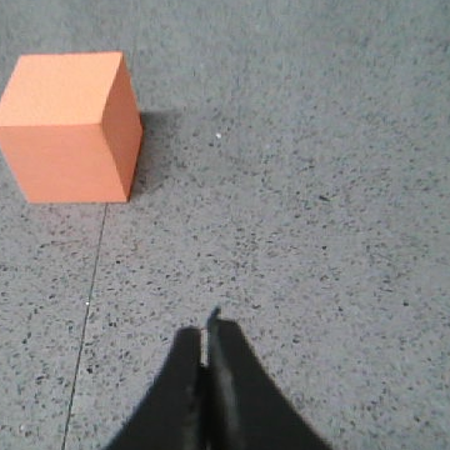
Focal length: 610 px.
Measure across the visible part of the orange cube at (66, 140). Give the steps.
True span ≈ 8.4 cm
Edge pixels: (66, 54), (66, 201)
Apparent span = 201 − 54 = 147 px
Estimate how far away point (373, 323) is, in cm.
29.0
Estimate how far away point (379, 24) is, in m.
0.442
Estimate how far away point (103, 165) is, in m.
0.333
